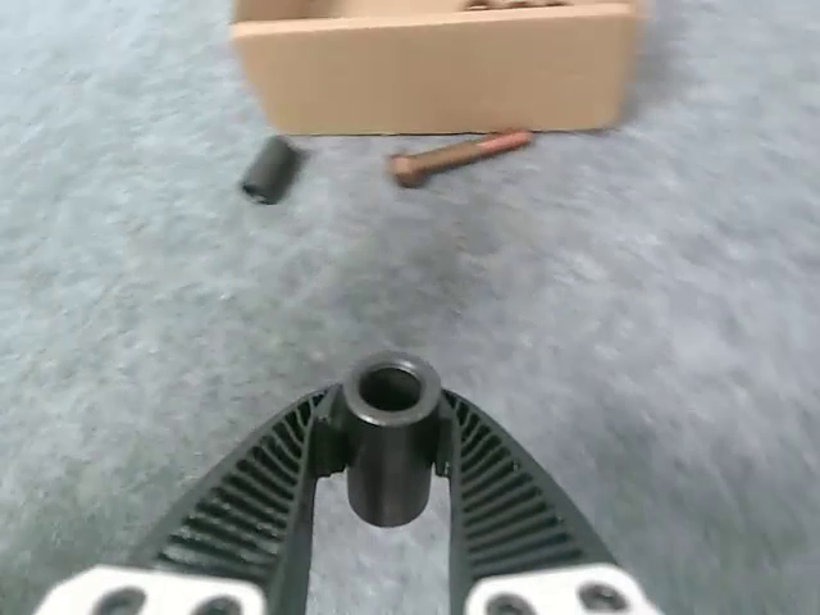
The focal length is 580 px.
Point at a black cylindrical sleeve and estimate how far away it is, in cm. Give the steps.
Position in the image: (270, 168)
Edge pixels: (254, 199), (291, 144)
Apparent size = √((291 − 254)² + (199 − 144)²) = 66 px
True size ≈ 3.5 cm
Depth = focal length × true size ÷ apparent size = 580 × 3.5 ÷ 66 = 30.8 cm
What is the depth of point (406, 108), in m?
0.300
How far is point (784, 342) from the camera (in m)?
0.232
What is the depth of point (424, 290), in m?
0.268
